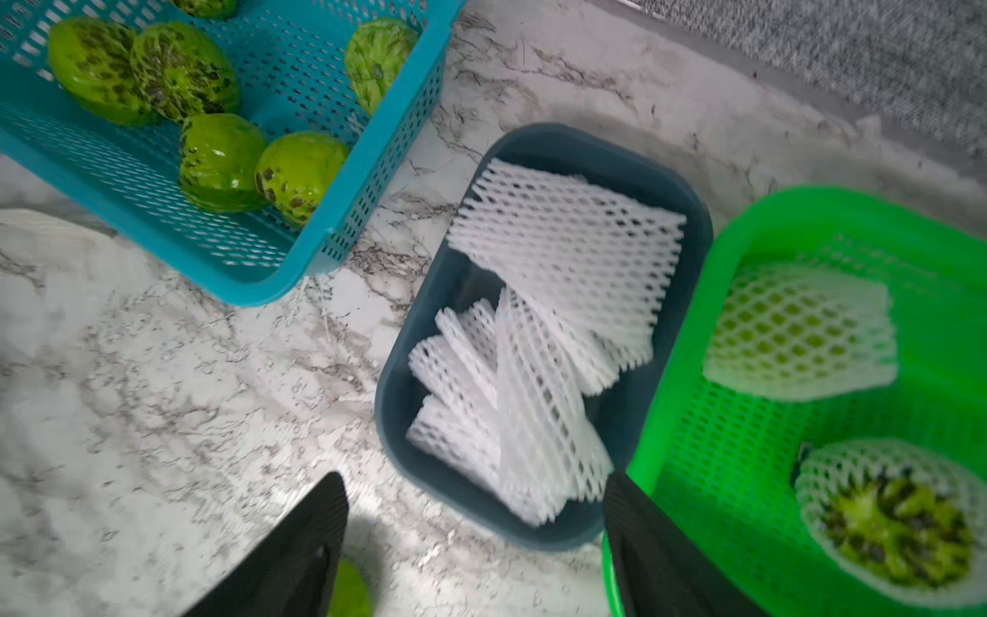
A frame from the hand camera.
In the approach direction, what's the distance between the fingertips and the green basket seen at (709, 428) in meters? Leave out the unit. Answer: 0.135
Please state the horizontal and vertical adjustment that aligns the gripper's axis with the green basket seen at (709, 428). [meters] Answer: right by 0.174 / down by 0.113
